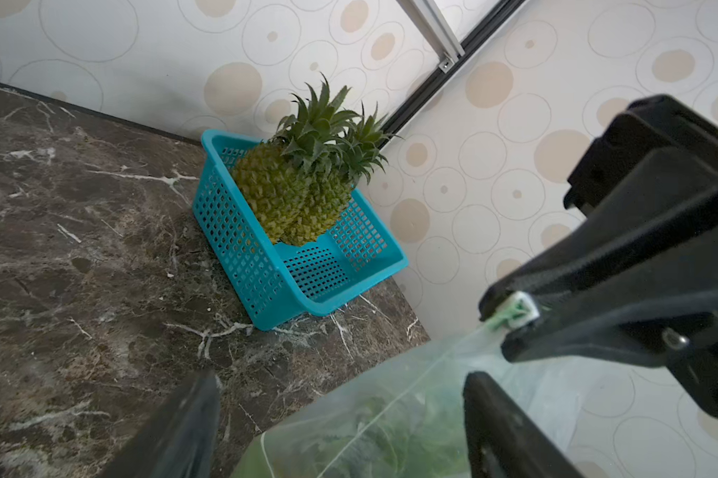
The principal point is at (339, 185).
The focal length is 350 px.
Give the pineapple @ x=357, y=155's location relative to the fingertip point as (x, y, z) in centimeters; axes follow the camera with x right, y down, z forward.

3.1, -9.8, 43.6

